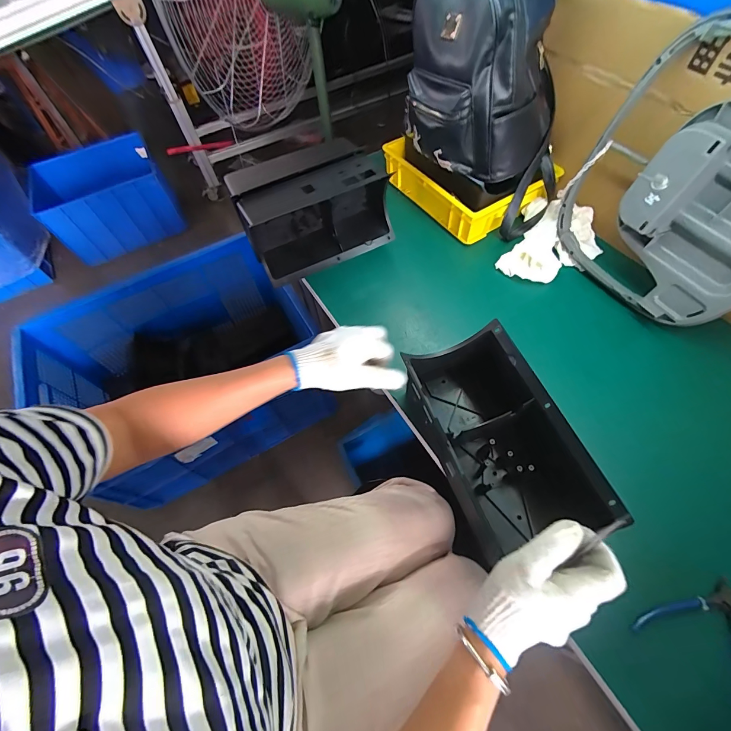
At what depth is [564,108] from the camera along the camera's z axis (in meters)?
0.683

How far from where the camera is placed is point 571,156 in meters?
0.722

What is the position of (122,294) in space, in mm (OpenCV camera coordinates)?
(-825, -241, 1182)

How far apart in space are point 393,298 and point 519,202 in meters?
0.338

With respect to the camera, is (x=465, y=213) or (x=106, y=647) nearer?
(x=106, y=647)

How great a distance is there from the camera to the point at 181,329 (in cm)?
146.8

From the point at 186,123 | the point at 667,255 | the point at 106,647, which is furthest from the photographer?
the point at 186,123

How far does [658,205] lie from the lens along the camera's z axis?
55.0 centimetres

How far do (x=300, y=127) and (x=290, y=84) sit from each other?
102.7cm

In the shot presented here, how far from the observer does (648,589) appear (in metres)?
0.438

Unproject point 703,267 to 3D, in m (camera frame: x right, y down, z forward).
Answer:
(0.548, -0.159, 0.563)

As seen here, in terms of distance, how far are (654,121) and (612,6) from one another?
0.804ft

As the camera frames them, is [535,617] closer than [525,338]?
Yes

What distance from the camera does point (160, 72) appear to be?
1.674 metres

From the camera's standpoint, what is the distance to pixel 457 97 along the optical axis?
0.595 meters

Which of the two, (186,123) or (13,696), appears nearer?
(13,696)

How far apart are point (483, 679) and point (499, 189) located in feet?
2.592

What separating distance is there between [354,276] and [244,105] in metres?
0.831

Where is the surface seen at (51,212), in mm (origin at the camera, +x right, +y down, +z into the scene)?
(-1523, -744, 1687)

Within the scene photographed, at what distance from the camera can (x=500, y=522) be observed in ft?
1.594

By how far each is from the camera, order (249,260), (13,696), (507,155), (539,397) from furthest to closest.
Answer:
(249,260)
(507,155)
(539,397)
(13,696)

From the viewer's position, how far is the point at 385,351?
462 mm

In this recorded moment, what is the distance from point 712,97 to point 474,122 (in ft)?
1.116
